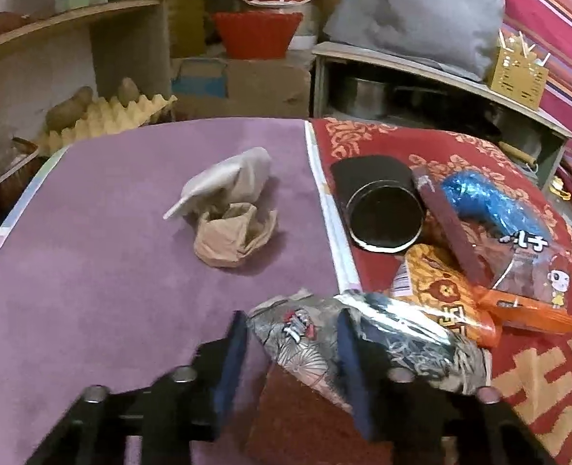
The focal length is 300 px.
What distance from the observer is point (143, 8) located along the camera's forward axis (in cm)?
50.1

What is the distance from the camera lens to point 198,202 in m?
0.184

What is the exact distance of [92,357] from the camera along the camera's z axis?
0.144 meters

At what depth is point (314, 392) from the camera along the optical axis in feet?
0.312

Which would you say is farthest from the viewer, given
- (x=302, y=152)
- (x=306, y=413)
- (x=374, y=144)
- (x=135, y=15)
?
(x=135, y=15)

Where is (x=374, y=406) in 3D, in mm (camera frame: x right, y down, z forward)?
(23, 44, 66)

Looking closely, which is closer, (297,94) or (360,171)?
(360,171)

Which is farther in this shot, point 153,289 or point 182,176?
point 182,176

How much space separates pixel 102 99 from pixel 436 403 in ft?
2.986

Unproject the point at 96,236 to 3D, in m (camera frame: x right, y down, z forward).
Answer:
(-0.162, 0.001, 0.220)

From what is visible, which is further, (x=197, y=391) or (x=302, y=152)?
(x=302, y=152)

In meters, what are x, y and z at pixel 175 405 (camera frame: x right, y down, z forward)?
(-0.028, 0.043, 0.062)

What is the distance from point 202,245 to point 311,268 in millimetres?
76

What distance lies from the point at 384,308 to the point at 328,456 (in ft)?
0.220

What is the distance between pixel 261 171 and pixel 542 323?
0.235 meters

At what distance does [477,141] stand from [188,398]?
19.89 inches

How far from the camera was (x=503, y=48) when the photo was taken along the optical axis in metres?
0.500

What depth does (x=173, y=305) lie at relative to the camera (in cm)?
17.9

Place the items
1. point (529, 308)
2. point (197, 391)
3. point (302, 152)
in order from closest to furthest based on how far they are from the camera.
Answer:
point (197, 391)
point (529, 308)
point (302, 152)

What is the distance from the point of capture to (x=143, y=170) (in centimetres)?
29.3

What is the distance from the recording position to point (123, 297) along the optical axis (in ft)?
0.589

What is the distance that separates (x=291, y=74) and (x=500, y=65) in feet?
1.792

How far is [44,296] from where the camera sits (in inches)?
6.74
